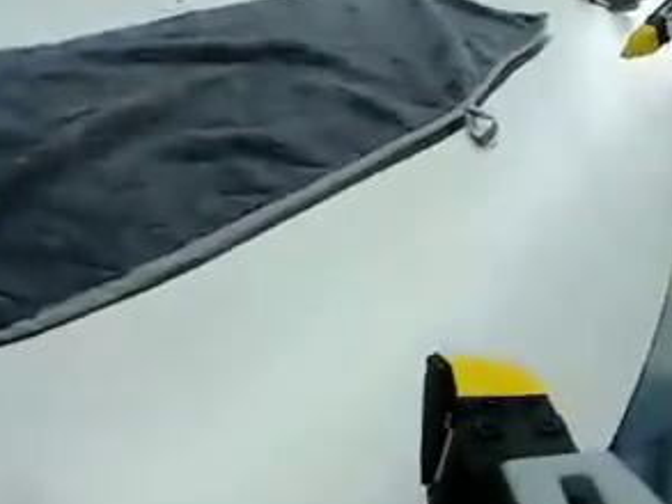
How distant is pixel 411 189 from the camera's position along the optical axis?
0.282m

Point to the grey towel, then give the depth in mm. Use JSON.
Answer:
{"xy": [196, 122], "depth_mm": 292}

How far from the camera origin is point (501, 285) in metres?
0.234

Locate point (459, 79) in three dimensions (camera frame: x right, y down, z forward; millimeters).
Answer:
(111, -136, 384)

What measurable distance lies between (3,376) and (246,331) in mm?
101

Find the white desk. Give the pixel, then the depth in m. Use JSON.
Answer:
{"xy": [219, 386], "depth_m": 0.176}

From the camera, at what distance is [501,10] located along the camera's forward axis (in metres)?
0.574

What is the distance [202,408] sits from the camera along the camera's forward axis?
0.168 metres

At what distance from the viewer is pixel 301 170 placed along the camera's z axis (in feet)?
0.893

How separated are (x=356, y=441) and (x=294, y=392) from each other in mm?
31

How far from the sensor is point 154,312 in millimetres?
195

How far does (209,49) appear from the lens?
37.3 centimetres

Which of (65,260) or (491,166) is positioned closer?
(65,260)

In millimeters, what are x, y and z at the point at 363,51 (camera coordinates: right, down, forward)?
(31, -176, 411)

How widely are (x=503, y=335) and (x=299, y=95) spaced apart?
21.9 centimetres

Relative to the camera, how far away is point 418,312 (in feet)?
0.707

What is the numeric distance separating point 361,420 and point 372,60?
315 millimetres

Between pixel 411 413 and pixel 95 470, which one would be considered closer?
pixel 95 470

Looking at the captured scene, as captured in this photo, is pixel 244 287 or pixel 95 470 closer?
pixel 95 470
